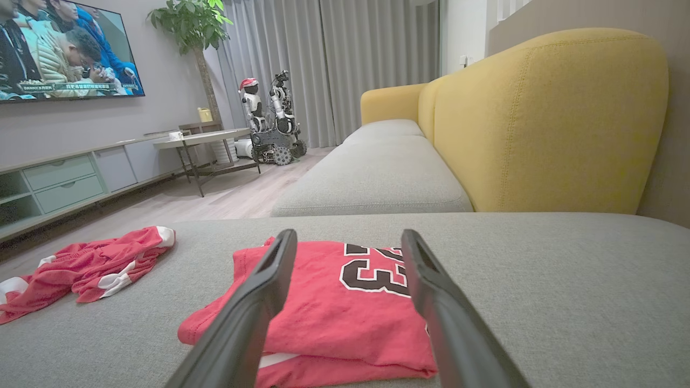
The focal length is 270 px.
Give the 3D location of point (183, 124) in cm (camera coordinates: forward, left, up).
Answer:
(302.1, 186.7, 105.0)

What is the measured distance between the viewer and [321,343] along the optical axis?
0.217 m

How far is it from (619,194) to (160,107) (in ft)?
11.510

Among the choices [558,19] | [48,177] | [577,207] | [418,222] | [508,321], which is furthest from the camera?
[48,177]

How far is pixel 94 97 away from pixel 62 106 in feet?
0.811

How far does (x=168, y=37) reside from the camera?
9.301 feet

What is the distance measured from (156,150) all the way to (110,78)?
69.6 centimetres

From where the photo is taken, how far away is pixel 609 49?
0.446 meters

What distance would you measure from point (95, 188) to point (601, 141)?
2.668 metres

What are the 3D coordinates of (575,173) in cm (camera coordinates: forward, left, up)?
(52.3, -46.3, 8.4)

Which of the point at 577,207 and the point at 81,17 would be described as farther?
the point at 81,17

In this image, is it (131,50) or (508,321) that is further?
(131,50)

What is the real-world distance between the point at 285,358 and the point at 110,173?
2.485 m

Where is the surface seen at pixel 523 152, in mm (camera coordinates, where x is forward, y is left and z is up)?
(534, -361, 129)

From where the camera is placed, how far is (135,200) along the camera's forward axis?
2275 millimetres

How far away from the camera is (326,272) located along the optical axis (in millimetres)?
274

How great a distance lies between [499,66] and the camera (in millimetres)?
592

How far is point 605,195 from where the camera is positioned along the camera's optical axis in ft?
1.740

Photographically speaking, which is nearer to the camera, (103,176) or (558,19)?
(558,19)

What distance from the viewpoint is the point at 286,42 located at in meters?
3.449

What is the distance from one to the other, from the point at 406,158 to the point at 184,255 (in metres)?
0.784

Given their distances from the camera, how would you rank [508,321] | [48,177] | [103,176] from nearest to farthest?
[508,321], [48,177], [103,176]

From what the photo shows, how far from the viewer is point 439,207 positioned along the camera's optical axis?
66.5 centimetres
